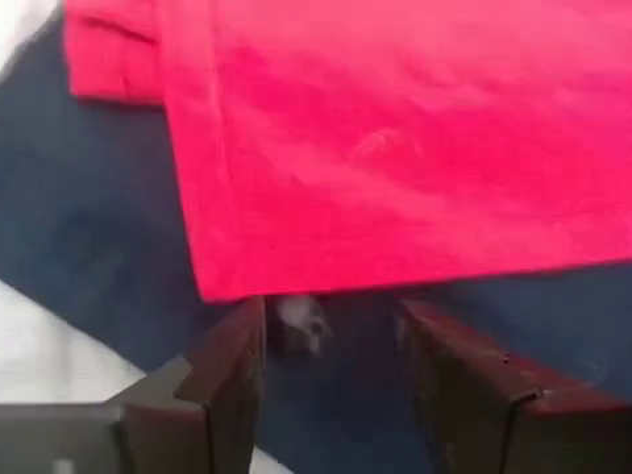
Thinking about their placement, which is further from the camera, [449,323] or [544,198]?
[544,198]

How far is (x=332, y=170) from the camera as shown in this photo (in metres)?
0.11

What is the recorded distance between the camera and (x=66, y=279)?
106 millimetres

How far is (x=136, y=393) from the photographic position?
6.0cm

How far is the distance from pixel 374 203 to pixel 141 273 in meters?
0.06

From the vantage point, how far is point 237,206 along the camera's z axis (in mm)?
108

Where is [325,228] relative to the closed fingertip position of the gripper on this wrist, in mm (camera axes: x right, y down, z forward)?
(-2, -21, 2)

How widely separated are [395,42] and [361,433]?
105 mm

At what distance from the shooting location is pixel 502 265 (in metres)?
0.12

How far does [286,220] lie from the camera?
11.0 cm

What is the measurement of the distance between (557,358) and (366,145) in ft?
0.25

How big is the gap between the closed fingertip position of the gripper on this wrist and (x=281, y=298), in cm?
1.4

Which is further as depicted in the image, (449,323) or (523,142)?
(523,142)

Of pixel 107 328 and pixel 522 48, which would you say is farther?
pixel 522 48

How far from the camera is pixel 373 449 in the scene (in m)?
0.11

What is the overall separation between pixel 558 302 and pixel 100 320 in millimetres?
121

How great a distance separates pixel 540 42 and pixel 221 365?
4.93 inches

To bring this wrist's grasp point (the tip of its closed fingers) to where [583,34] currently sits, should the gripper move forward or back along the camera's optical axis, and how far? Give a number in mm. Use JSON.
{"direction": "forward", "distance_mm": 21}

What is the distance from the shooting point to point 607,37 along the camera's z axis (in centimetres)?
13.2

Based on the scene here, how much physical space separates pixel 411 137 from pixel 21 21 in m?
0.12

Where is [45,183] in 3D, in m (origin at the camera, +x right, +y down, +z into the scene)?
(-0.071, -0.014, 0.108)

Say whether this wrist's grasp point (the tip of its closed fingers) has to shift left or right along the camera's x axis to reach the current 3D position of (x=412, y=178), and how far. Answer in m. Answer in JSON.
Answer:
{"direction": "right", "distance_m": 0.022}

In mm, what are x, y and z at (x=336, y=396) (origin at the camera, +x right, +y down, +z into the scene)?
(5, 40, 108)

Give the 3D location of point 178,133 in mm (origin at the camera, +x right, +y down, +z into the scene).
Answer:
(-35, -26, 106)

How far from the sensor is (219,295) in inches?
4.18
